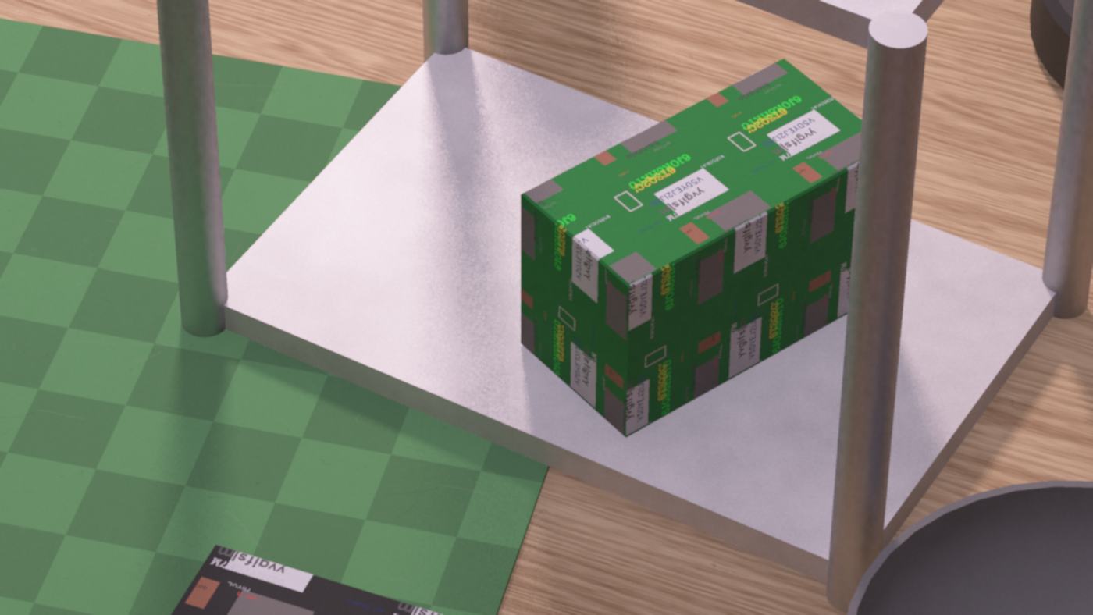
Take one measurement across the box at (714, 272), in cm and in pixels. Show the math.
Actual span ≈ 9.5 cm
Opposite edges: (637, 134), (763, 360)
Span in pixels = sqrt((763 - 637)^2 + (360 - 134)^2) = 259 px
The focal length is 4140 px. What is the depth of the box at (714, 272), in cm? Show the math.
Depth = focal length * actual span / span in pixels = 4140 * 9.5 / 259 = 151.9 cm
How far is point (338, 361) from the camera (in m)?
1.51
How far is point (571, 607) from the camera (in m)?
1.44
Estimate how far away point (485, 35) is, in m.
1.66
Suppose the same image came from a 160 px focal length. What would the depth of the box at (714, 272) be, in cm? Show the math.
Depth = focal length * actual span / span in pixels = 160 * 9.5 / 259 = 5.9 cm
